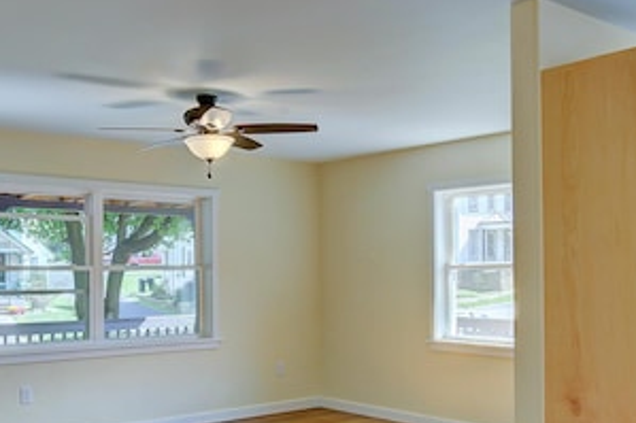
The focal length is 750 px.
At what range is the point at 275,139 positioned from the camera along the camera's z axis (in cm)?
606

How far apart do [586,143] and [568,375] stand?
0.87 meters

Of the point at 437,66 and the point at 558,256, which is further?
the point at 437,66

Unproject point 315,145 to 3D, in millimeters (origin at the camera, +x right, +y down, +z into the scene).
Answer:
(-17, -541, 6391)

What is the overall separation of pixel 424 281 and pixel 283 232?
1.51m

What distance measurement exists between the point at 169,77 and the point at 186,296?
2.86m

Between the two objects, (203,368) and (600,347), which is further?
(203,368)

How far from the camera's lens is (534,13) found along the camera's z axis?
3.05 meters

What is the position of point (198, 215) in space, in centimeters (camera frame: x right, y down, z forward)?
(-106, 5, 674)

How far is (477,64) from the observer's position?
3997 mm

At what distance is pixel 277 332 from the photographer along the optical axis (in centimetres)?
706

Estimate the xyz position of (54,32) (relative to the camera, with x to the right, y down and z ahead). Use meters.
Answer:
(-1.18, -0.79, 3.46)

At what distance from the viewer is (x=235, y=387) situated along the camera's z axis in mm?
6729

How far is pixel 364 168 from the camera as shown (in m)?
6.99

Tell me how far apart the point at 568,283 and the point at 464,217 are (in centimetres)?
342

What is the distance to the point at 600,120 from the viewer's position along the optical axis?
276cm

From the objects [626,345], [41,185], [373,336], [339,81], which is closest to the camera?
[626,345]

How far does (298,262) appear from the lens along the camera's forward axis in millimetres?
7290

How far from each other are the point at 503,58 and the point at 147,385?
13.1ft

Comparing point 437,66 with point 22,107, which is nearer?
point 437,66

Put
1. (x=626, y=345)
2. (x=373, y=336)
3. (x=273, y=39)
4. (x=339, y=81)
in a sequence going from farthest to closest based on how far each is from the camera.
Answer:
(x=373, y=336) → (x=339, y=81) → (x=273, y=39) → (x=626, y=345)

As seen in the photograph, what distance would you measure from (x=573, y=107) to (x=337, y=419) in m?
4.49

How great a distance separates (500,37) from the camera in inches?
140
